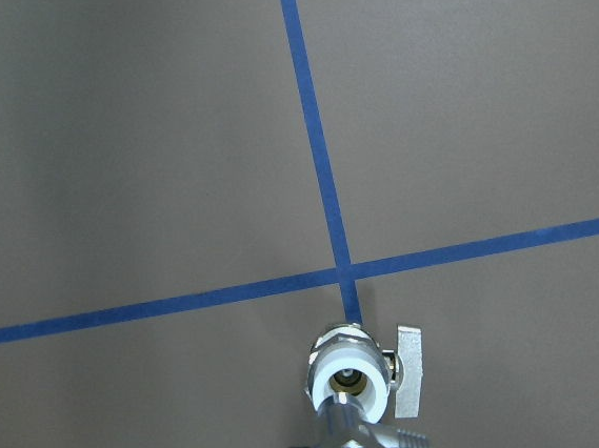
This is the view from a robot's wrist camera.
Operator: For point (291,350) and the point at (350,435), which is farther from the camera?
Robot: Point (291,350).
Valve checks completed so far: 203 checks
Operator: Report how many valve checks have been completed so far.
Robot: So far, 203 valve checks have been completed.
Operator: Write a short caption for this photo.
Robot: Metal fitting above crossed blue lines
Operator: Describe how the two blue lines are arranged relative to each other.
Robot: Crossing, roughly at right angles
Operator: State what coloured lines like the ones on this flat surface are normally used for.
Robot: They are normally used to mark out positions or divide a surface into areas.
